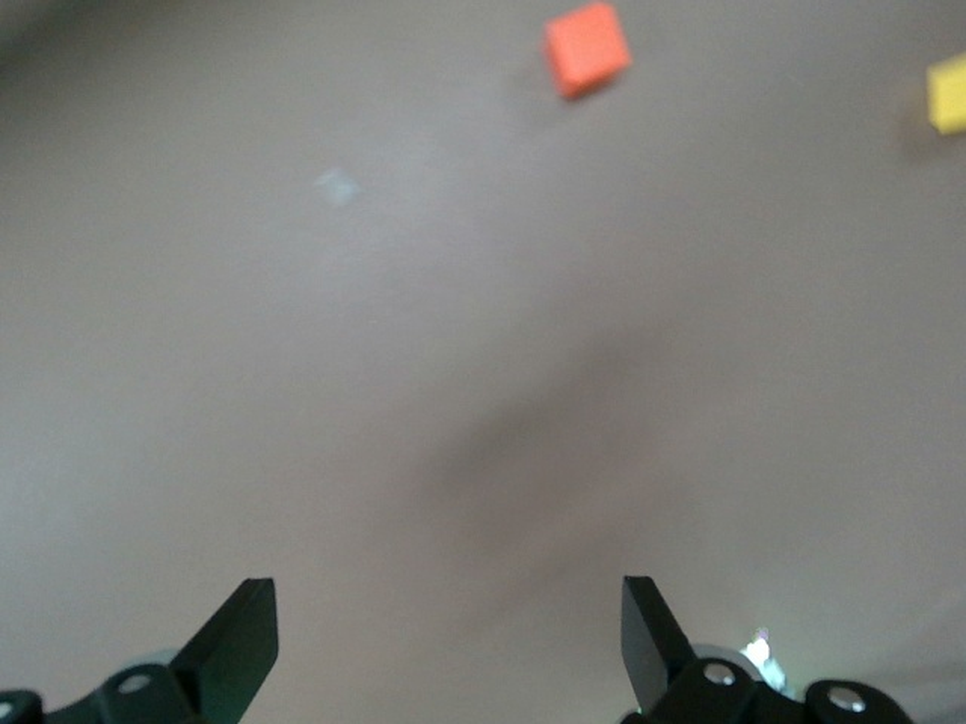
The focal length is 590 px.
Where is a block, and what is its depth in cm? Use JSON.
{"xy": [589, 53], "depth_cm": 48.1}
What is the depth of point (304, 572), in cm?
59.8
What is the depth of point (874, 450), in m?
0.598
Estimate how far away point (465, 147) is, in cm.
52.8
